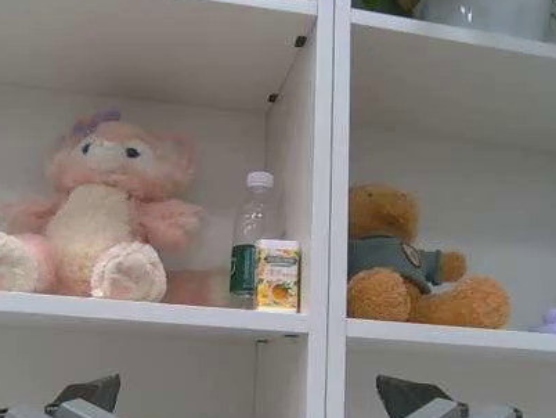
In this image, the depth of the point at x=33, y=110 is roughly 74.7 centimetres.
The point at x=515, y=132 and the point at x=520, y=31 sit about 20.1 centimetres from each other.
Between the point at x=356, y=259 and the point at x=79, y=273, the nearer to the camera turns out to be the point at x=79, y=273.
Relative to the camera, the point at x=515, y=132 sits at a depth of 87.5 centimetres.
Between the point at x=520, y=31 and the point at x=423, y=197, the one that comes first in depth is the point at x=520, y=31.
In the real scene, the point at x=531, y=158 and the point at x=356, y=259 are separated by 42.1 centimetres, point to point.
In camera coordinates, the point at x=531, y=158 has a depth of 93.5 centimetres.
